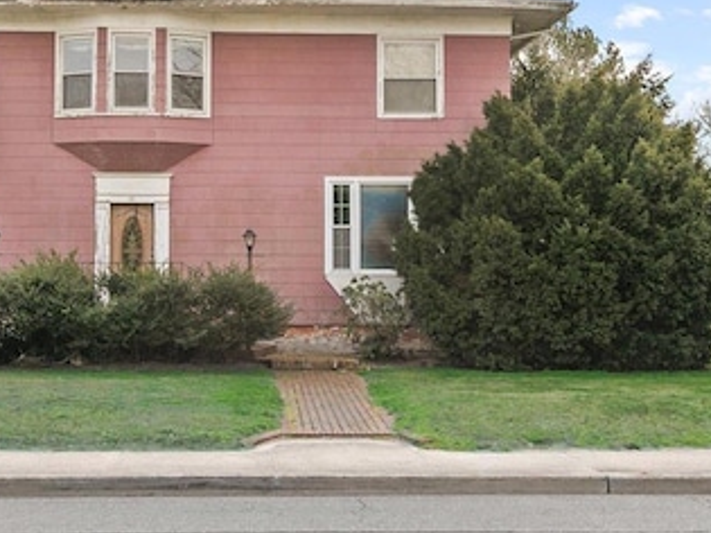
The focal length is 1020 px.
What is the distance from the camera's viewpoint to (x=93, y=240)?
57.6 ft

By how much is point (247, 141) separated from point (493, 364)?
5.83 m

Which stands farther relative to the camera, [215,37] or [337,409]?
[215,37]

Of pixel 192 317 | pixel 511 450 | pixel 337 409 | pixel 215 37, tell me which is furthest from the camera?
pixel 215 37

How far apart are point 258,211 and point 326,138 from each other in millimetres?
1770

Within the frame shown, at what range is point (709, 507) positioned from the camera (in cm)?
830

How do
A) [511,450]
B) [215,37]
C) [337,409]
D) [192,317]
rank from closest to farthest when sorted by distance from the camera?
[511,450], [337,409], [192,317], [215,37]

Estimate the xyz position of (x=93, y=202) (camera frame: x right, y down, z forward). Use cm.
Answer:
(-462, -113, 1756)

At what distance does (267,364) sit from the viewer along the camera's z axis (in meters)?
15.5

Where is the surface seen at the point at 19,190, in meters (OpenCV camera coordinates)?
(-5.90, -1.32, 17.34)

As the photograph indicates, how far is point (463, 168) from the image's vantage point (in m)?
16.2

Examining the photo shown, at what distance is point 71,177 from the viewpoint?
57.3ft

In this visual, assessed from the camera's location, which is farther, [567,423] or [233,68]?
[233,68]

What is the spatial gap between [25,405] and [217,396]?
228 centimetres

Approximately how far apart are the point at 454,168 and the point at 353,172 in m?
2.33

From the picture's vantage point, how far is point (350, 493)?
858 cm

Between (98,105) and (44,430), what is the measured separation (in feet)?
27.9

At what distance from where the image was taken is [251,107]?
17836 mm

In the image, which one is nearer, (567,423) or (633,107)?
(567,423)

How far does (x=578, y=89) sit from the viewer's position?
17.3m

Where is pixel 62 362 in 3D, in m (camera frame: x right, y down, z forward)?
(-4.39, 1.44, 15.02)

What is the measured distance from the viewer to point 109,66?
17239 millimetres

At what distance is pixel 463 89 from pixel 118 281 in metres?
7.27
